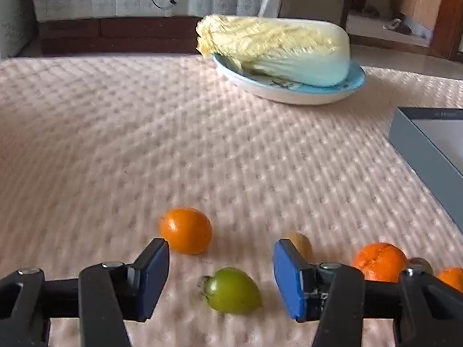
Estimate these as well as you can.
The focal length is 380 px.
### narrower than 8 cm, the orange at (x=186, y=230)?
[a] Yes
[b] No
a

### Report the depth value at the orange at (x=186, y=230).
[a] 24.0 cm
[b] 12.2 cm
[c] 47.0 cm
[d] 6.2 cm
a

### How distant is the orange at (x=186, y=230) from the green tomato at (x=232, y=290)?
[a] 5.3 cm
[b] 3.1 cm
a

